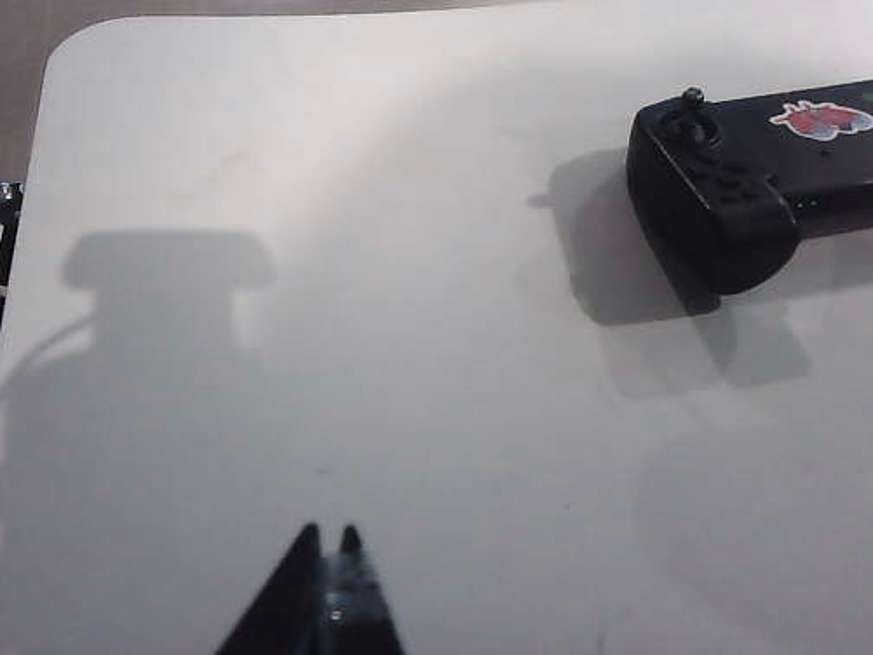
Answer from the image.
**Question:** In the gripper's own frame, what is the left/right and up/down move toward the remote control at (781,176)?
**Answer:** Right 18.3 centimeters, down 7.5 centimeters

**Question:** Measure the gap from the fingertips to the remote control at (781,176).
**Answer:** Roughly 33.8 centimeters

